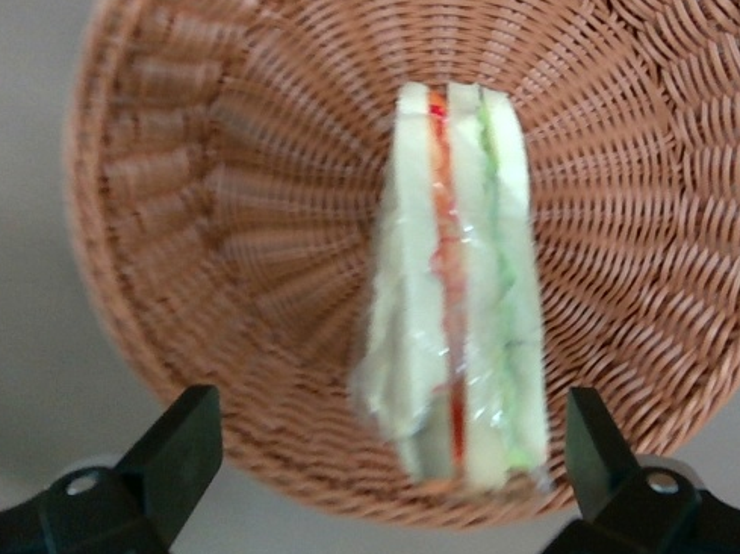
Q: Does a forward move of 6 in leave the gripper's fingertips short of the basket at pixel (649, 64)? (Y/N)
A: N
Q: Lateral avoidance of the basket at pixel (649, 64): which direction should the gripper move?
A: Left
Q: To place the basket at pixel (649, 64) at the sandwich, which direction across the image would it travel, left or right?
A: Left
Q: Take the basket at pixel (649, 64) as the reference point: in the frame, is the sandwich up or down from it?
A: Down
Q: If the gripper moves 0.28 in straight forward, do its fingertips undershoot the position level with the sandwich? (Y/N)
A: Y
